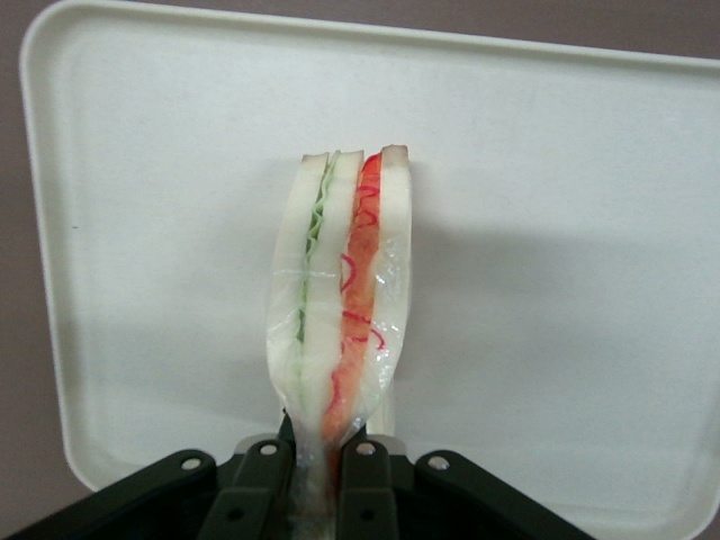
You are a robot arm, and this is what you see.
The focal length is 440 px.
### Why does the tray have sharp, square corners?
The tray does not have sharp, square corners; its corners are rounded.

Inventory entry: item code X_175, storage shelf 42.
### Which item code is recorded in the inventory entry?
The item code is X_175.

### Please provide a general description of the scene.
A sandwich in clear plastic wrapping is positioned at the jaws of a black gripper, with green and reddish-orange fillings visible between slices of white bread. Beneath it is a white tray with rounded corners, resting on a brownish surface.

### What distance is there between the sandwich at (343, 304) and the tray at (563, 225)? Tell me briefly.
Somewhere around 0.138 m.

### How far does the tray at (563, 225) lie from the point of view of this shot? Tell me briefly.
Maybe 0.218 m.

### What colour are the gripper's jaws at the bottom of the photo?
The gripper's jaws are black.

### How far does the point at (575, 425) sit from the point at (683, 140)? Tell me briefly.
About 0.160 m.

